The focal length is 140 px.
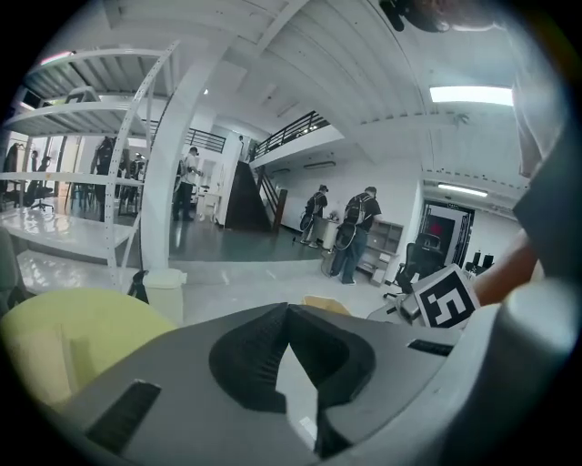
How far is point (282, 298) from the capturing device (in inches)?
62.11

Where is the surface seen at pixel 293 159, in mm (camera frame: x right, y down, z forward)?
(89, -2386, 4247)

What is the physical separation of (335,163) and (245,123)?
220.08 inches

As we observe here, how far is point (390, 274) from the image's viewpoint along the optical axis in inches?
100.90

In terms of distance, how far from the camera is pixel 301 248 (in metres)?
3.006

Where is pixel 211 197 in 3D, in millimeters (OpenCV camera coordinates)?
(-2084, -906, 3262)

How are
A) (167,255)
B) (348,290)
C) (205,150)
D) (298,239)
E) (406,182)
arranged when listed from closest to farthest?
(167,255)
(348,290)
(406,182)
(298,239)
(205,150)

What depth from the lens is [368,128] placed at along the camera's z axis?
195.2 cm

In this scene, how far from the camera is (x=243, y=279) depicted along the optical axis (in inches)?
65.78

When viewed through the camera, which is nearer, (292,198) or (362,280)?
(362,280)

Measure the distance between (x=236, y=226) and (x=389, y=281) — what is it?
3.837 metres

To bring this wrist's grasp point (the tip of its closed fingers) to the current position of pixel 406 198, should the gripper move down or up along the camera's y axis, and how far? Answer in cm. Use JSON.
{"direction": "up", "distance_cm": 75.0}

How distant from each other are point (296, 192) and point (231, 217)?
104.35 inches

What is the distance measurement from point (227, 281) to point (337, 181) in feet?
12.013

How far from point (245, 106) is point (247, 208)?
5.301 meters

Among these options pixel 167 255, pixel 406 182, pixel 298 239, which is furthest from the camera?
pixel 298 239

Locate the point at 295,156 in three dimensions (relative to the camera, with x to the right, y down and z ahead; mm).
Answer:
(134, -2246, 3776)

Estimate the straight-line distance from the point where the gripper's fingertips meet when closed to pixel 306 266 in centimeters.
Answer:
227.1

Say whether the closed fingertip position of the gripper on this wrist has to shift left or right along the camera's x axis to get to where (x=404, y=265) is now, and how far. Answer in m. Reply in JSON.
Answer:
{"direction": "right", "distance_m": 1.847}

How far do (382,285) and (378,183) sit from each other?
7.683 ft

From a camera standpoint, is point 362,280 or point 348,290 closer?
point 348,290

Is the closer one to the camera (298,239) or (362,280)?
(362,280)

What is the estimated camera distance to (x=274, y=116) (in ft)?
18.949

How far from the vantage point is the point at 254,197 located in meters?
4.486

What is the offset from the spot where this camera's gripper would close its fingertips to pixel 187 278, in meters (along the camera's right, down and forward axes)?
(-1.149, 0.466, 1.159)

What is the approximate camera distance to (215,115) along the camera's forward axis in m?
4.765

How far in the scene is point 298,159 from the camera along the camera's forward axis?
4284mm
